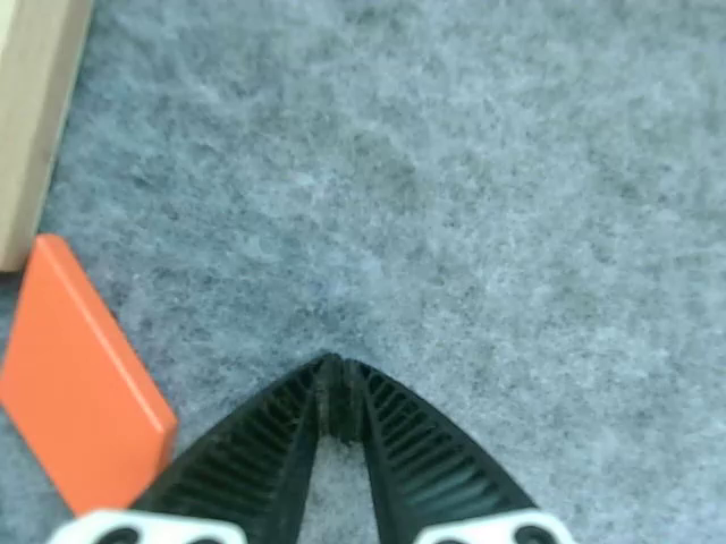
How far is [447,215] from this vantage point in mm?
140

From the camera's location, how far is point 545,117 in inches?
5.50

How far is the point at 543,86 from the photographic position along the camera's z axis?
0.14 metres

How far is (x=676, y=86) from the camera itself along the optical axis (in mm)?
141

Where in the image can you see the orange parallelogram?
(79,375)

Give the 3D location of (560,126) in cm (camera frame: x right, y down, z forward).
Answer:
(5.0, -4.0, 14.0)

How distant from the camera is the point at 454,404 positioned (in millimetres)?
144

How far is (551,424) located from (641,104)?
92 millimetres

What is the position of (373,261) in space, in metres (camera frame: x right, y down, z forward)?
(-0.001, -0.003, 0.140)

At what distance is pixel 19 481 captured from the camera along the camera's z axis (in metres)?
0.14

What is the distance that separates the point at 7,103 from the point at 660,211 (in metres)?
0.17

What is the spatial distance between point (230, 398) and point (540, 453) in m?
0.09

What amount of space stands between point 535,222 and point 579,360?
41mm

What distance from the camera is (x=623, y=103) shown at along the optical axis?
0.462ft

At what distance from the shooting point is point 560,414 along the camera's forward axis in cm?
14.6
